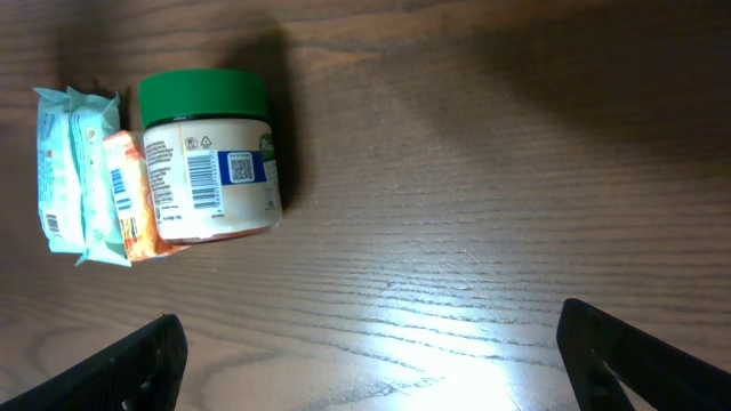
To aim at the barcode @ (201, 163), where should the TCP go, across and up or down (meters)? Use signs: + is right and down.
(-0.077, -0.015)
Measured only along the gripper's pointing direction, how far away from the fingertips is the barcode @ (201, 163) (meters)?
0.097
